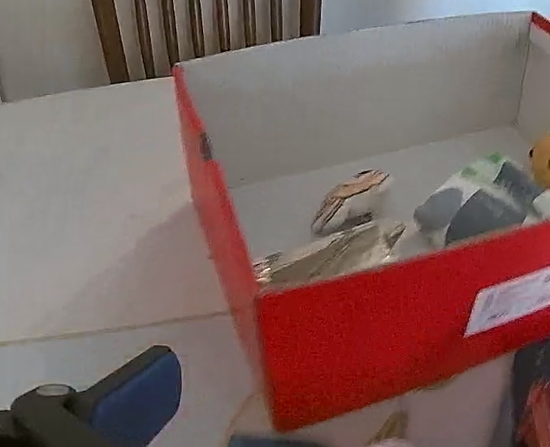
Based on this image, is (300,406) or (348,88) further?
(348,88)

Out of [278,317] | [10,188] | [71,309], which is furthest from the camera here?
[10,188]

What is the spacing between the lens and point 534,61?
1.447ft

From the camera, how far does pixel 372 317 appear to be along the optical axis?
25.7 cm

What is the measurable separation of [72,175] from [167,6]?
0.76m

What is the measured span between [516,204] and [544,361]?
0.10 m

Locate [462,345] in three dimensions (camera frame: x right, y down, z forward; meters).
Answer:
(0.095, 0.064, 0.300)

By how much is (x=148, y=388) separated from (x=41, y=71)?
1224mm

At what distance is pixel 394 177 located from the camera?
448 millimetres

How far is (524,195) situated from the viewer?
341 mm

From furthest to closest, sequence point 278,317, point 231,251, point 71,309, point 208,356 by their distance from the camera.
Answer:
point 71,309 > point 208,356 > point 231,251 > point 278,317

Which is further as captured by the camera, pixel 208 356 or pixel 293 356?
pixel 208 356

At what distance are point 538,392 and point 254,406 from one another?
147mm

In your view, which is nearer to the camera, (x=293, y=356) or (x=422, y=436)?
(x=293, y=356)

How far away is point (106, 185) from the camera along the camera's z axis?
18.52 inches

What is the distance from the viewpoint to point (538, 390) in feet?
0.84

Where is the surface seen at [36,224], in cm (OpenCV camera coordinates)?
(-18.3, 0.2, 43.9)

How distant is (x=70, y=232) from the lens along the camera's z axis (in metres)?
0.43

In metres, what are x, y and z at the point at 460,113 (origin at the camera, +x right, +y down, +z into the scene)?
(0.147, -0.089, 0.467)

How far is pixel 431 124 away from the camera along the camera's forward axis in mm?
464

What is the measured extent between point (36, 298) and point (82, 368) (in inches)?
2.84

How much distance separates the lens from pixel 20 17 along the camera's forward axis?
3.640 feet

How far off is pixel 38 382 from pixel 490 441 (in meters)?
0.26
